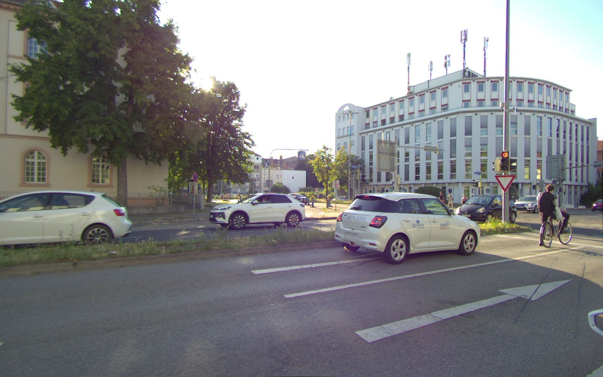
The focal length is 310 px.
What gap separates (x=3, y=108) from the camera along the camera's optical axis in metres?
19.5

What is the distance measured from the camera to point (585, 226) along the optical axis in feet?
44.4

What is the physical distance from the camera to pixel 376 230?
6.40 metres

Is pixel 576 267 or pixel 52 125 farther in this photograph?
pixel 52 125

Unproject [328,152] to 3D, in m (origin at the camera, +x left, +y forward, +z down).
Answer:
(-4.27, 54.30, -6.53)

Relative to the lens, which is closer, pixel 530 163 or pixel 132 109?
pixel 132 109

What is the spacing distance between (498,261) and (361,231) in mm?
3035

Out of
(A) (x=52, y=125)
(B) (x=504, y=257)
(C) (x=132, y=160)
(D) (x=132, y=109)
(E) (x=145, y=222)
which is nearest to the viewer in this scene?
(B) (x=504, y=257)

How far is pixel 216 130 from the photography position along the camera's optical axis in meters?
39.3

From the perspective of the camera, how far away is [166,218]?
18.3m

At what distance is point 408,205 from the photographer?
724cm

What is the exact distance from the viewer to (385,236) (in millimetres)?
6381

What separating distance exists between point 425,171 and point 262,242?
211 ft

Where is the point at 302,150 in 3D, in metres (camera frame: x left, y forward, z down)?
(0.16, 30.96, -3.92)

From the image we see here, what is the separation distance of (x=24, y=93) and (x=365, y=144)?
61.7 m

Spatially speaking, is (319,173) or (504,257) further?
(319,173)

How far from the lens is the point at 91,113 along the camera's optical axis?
669 inches

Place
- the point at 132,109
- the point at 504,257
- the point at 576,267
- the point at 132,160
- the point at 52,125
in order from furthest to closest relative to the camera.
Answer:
the point at 132,160 > the point at 132,109 > the point at 52,125 > the point at 504,257 > the point at 576,267

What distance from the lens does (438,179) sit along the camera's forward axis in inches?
2243

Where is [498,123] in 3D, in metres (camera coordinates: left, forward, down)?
(-33.16, 52.65, -10.95)

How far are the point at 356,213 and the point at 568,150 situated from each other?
2772 inches

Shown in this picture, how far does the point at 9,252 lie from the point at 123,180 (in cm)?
1570

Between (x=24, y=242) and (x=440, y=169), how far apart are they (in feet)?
202
